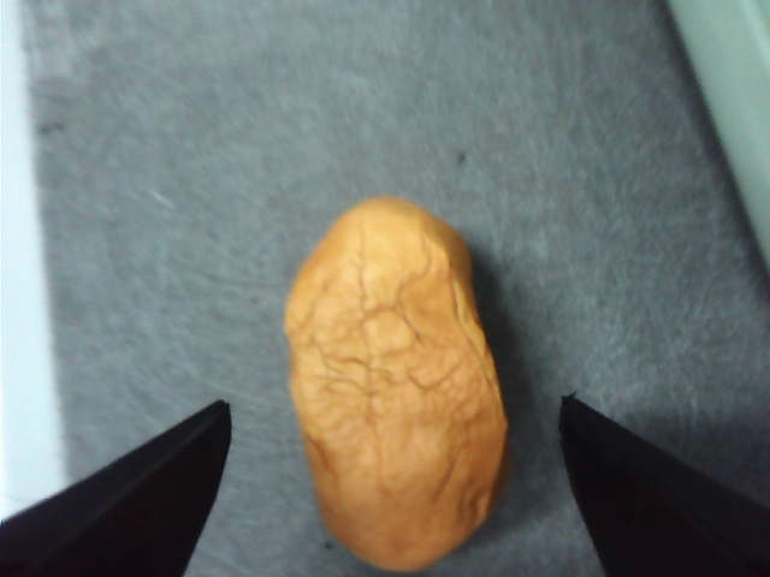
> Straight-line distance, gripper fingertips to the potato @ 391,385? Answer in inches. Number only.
0.4
